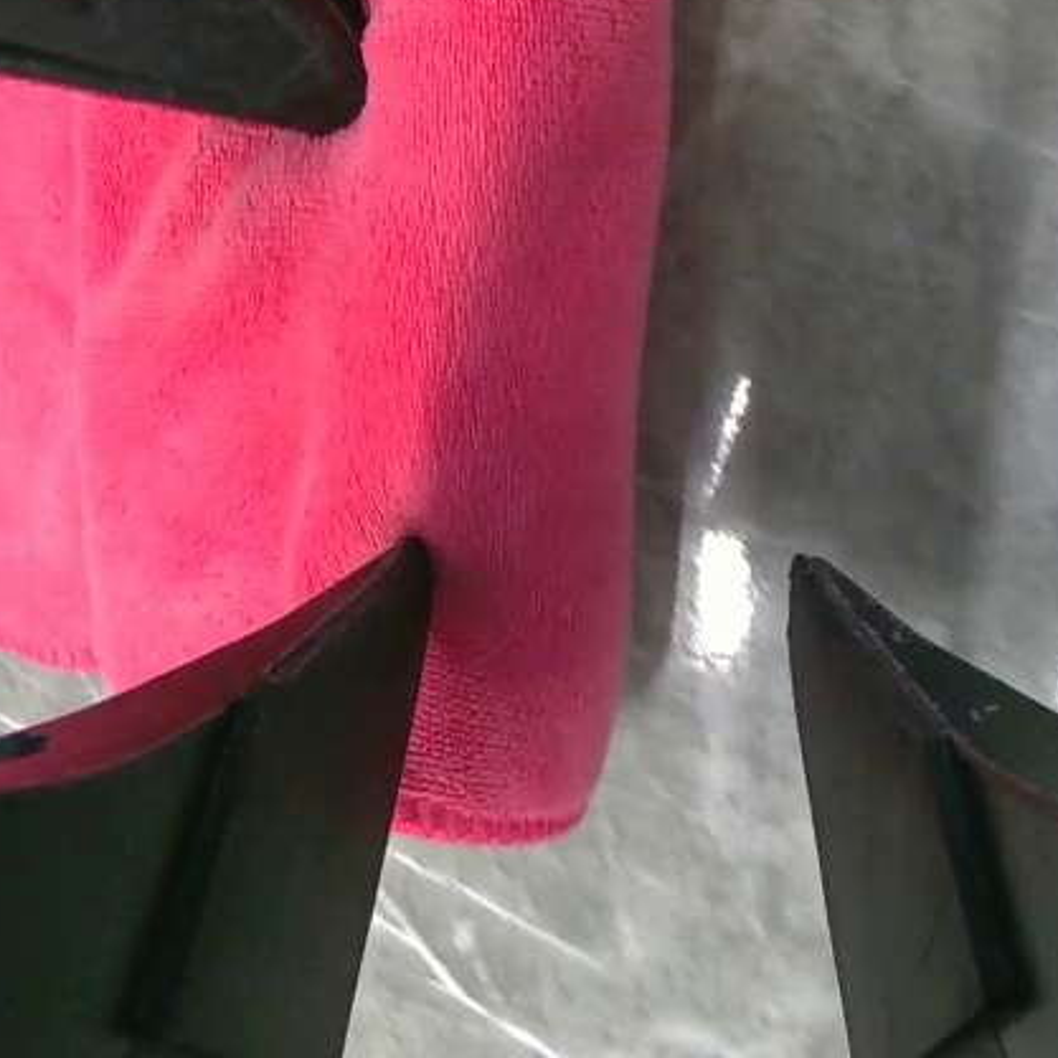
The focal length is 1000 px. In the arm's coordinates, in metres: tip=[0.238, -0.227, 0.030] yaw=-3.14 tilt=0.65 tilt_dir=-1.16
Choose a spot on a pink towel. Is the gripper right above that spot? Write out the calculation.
Pink towel: pixel (173, 359)
Where the gripper would land: (610, 568)
Offset right in the image: about -0.076 m
Offset up in the image: about 0.028 m
Image right, in the arm's axes = (cos(yaw), sin(yaw)) = (cos(-3.14), sin(-3.14)) = (-1.000, -0.002)
Image up, in the arm's axes = (-sin(yaw), cos(yaw)) = (0.002, -1.000)
Move = offset right * image right + offset up * image up = -0.076 * (-1.000, -0.002) + 0.028 * (0.002, -1.000) = (0.076, -0.028) m
Target = tip + move = (0.238, -0.227) + (0.076, -0.028) = (0.314, -0.255) m
Distance to move = sqrt(0.076^2 + (-0.028)^2) = 0.081 m
Lined up (within 0.02 m)? 0.081 >= 0.02, so no
